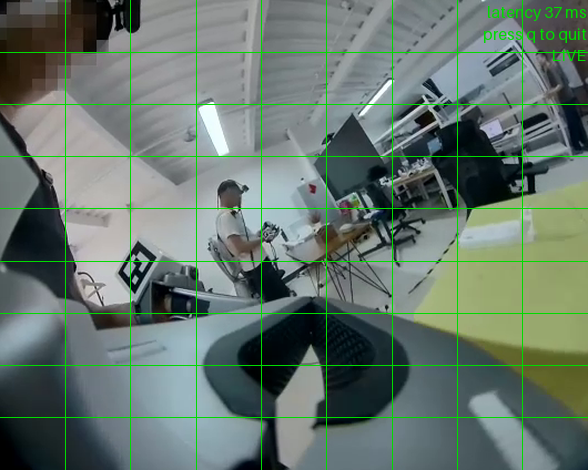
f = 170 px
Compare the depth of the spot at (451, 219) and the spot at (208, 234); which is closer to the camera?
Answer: the spot at (451, 219)
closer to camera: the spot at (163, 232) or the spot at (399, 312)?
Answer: the spot at (399, 312)
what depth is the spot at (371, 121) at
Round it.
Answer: approx. 3.7 m
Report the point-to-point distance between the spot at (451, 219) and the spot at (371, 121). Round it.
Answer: approx. 3.6 m
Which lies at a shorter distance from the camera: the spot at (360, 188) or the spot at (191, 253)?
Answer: the spot at (360, 188)
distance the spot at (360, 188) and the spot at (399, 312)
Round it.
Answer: approx. 1.4 m
